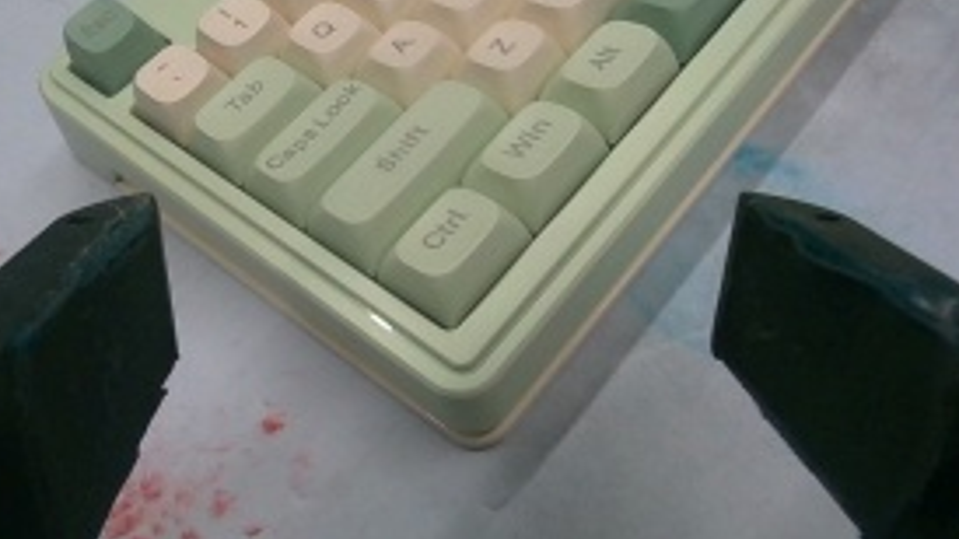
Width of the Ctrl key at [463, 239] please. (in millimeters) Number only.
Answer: 22
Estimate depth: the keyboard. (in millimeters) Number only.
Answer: 153
